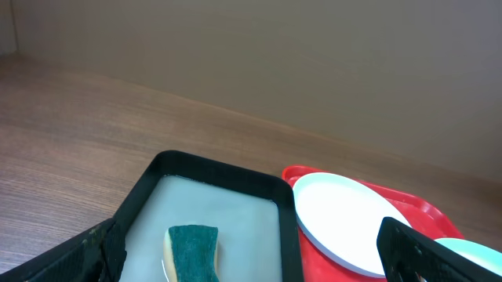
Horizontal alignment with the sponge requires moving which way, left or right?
left
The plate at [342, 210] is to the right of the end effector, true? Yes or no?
Yes.
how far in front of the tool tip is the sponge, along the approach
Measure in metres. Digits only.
0.107
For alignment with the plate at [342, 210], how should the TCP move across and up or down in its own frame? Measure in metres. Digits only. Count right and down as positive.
0.141, 0.197
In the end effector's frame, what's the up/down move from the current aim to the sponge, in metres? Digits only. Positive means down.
0.120
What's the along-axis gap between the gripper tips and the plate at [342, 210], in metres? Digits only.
0.237
